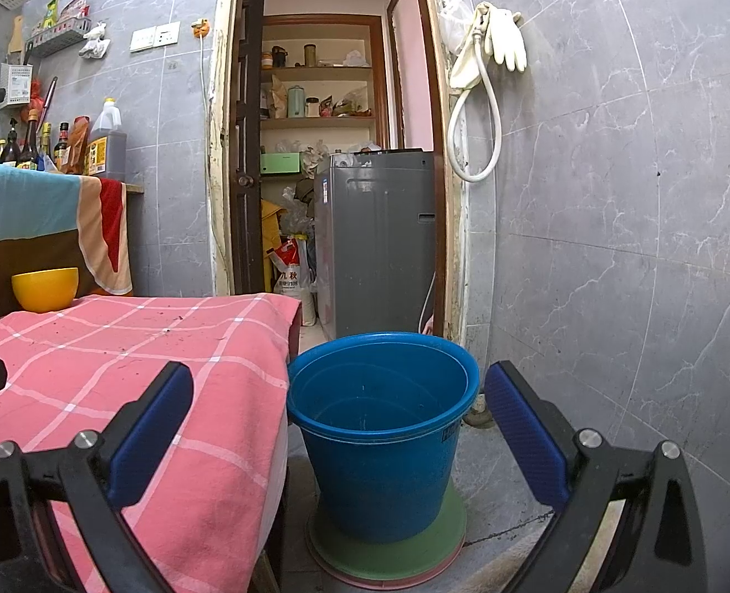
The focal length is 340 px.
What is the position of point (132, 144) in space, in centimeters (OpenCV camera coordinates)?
(-66.7, -42.9, 73.8)

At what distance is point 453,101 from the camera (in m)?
0.886

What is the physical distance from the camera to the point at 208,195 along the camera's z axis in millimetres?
832

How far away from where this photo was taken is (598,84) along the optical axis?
1.511ft

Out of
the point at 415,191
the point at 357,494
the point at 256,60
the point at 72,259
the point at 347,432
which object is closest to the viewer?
the point at 347,432

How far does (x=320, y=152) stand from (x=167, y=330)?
6.210 feet

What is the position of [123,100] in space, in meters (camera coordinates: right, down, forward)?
(-0.713, -0.576, 0.693)

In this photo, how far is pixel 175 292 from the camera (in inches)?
34.28

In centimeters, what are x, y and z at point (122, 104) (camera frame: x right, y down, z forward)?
(-71.5, -56.2, 69.6)

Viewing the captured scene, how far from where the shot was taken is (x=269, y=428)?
0.832ft

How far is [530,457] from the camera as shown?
80 mm

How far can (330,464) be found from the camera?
0.377 m

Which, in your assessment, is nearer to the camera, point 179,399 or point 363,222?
point 179,399

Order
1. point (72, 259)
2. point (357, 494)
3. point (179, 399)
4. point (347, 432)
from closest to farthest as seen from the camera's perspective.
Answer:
point (179, 399) < point (347, 432) < point (357, 494) < point (72, 259)

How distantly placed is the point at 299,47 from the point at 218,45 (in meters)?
1.503

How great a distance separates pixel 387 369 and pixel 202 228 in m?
0.639

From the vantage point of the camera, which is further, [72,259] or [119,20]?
[119,20]

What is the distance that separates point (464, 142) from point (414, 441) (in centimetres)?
86.8

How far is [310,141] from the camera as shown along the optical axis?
6.684ft

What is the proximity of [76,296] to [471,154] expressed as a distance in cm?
110.0

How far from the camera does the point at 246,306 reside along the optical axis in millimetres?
439

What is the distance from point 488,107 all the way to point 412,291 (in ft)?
2.563

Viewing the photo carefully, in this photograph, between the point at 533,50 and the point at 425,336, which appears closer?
the point at 425,336
